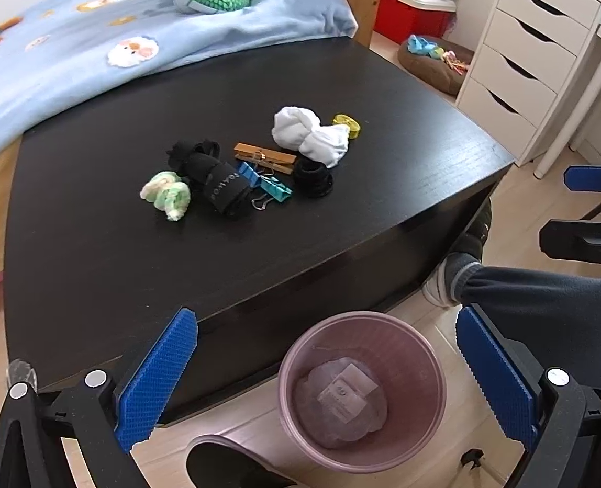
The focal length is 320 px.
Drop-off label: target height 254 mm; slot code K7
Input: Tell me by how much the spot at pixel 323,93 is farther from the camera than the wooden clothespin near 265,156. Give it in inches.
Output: 3.6
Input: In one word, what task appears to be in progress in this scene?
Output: Tidying
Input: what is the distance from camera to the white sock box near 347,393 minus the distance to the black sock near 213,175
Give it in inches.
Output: 9.7
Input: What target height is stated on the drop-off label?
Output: The stated target height is 254 mm.
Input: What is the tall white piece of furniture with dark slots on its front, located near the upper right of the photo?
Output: It is a white chest of drawers.
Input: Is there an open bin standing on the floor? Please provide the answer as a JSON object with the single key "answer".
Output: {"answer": "yes"}
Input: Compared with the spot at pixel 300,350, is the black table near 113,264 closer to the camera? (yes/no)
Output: Yes
